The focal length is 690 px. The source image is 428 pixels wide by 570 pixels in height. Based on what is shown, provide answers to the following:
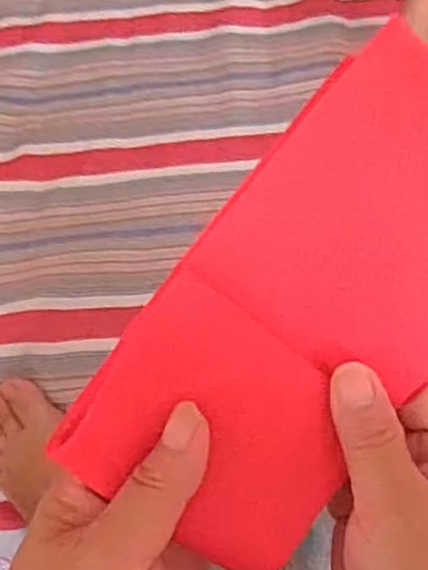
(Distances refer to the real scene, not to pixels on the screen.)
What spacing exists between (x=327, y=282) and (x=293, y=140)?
0.049 m

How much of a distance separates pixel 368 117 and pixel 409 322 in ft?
0.234

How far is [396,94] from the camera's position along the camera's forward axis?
0.229m

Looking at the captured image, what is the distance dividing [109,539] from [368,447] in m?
0.090

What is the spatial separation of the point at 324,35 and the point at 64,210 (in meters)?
0.318

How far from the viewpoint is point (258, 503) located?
24.0cm

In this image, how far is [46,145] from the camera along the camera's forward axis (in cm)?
68.3

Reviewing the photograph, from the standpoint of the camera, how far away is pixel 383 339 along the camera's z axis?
241 mm

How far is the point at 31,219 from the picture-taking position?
0.654 m

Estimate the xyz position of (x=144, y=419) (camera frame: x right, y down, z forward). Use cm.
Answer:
(-2.4, 4.7, 23.6)

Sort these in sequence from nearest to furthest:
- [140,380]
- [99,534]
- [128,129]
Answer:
[99,534] < [140,380] < [128,129]

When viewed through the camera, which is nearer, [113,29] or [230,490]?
[230,490]

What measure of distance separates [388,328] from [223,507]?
0.287ft

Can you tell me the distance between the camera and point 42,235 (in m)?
0.647

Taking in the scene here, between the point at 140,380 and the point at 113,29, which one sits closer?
the point at 140,380

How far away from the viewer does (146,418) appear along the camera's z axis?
23.7 centimetres

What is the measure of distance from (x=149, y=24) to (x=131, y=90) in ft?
0.277

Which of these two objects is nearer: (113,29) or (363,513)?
(363,513)

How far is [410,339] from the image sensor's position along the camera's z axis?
0.241m

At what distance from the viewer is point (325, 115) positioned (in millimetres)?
229

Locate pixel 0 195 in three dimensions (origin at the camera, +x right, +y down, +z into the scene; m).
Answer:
(-0.194, -0.079, 0.670)

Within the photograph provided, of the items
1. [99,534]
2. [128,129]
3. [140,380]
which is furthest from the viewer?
[128,129]

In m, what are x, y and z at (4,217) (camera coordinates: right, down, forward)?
(-0.187, -0.058, 0.658)
